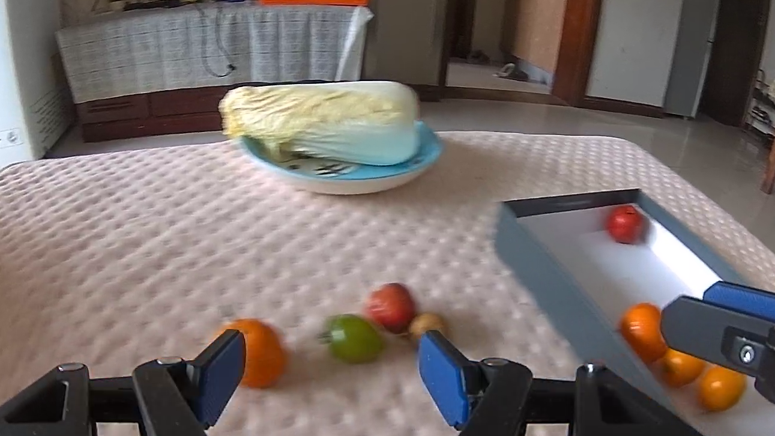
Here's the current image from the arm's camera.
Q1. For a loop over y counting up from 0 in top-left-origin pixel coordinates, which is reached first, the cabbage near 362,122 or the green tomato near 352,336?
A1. The cabbage.

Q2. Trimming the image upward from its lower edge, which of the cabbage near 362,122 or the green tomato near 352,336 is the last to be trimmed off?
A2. The cabbage.

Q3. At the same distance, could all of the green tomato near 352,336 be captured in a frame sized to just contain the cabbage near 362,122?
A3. Yes.

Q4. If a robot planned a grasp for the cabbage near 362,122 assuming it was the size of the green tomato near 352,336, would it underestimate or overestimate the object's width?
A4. Underestimate.

